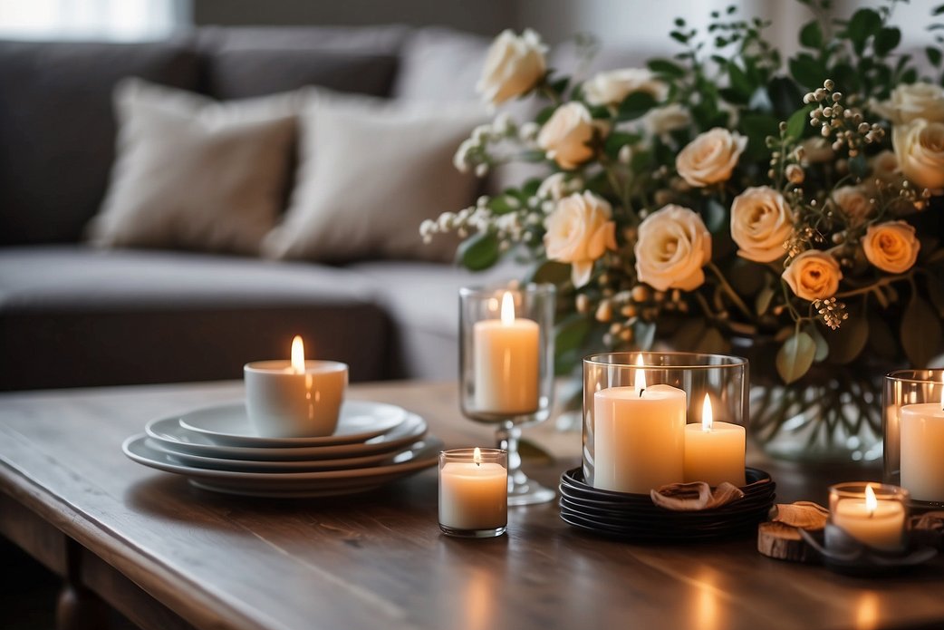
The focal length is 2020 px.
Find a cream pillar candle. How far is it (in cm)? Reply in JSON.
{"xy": [639, 436], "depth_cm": 155.1}
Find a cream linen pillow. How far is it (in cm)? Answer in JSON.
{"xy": [374, 179], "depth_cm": 354.1}
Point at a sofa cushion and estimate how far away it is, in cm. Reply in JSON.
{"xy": [197, 170], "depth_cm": 361.4}
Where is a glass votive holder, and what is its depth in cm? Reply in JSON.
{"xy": [663, 418], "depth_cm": 155.0}
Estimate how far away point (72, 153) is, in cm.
372.6
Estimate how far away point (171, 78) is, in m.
3.888
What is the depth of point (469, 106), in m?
3.650
